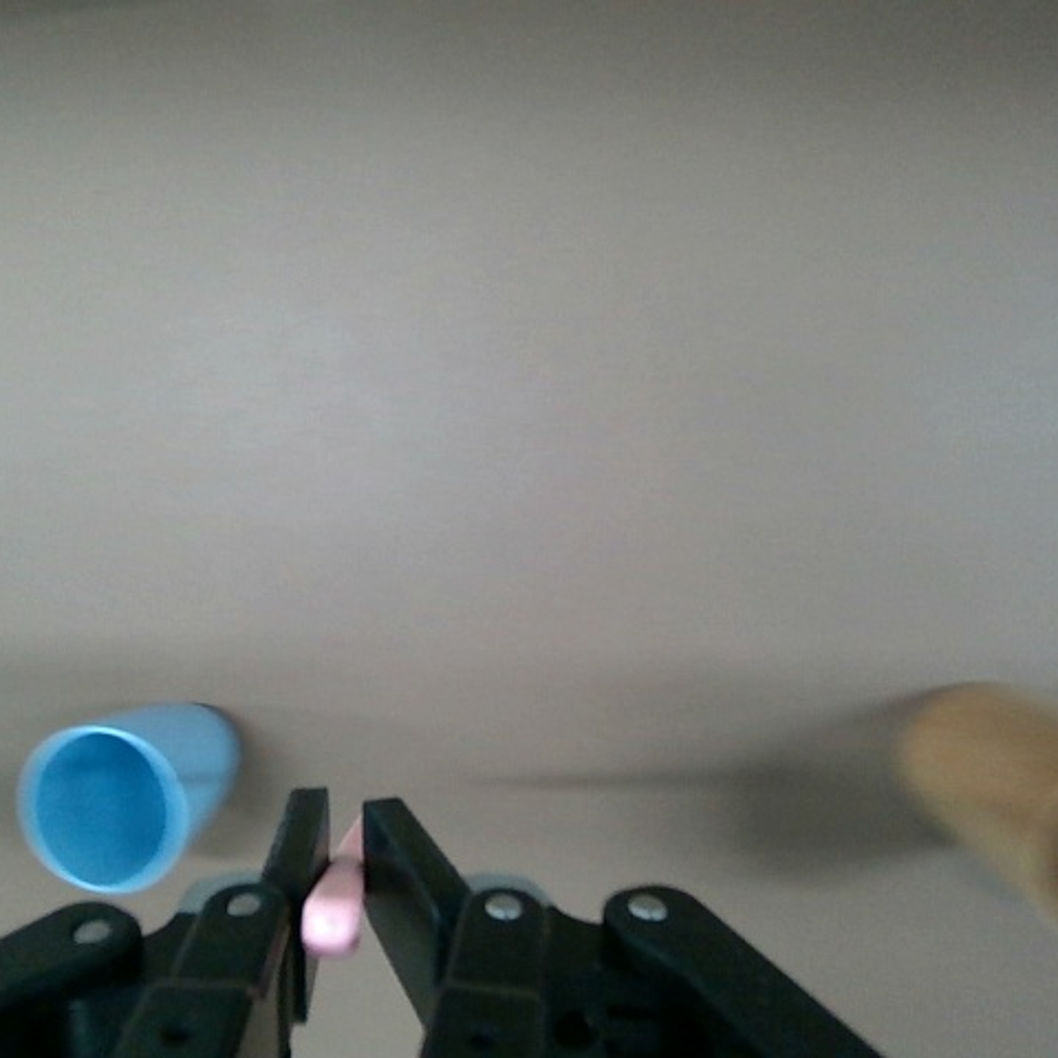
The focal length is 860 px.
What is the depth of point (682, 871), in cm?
45.8
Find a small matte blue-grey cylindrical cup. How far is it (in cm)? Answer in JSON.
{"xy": [120, 792], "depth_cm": 45.0}
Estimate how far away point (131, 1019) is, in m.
0.09
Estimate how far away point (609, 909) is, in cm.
11.2
